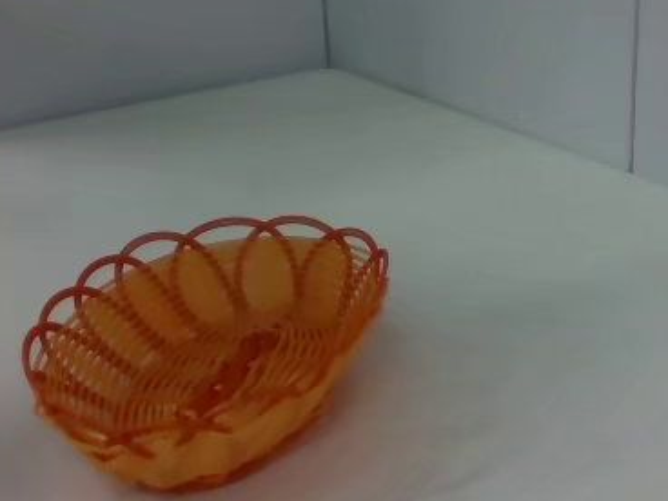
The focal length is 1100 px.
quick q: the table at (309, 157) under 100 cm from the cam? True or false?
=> true
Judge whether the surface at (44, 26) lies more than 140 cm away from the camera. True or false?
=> false
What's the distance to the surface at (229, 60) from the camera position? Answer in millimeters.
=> around 955 mm
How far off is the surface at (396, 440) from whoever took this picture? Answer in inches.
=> around 17.0 in
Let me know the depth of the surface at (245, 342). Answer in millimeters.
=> around 480 mm
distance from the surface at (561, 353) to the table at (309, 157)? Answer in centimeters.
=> around 31.8 cm
